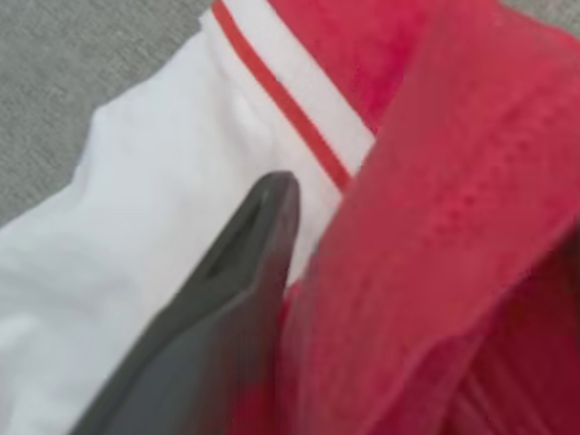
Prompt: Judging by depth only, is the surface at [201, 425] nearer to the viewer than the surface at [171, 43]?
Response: yes

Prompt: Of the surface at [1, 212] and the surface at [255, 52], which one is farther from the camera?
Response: the surface at [1, 212]

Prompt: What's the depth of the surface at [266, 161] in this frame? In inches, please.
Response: 5.6 in

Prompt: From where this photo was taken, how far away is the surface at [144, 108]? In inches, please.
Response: 5.8 in

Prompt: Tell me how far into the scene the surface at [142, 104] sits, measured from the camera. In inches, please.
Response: 5.8 in

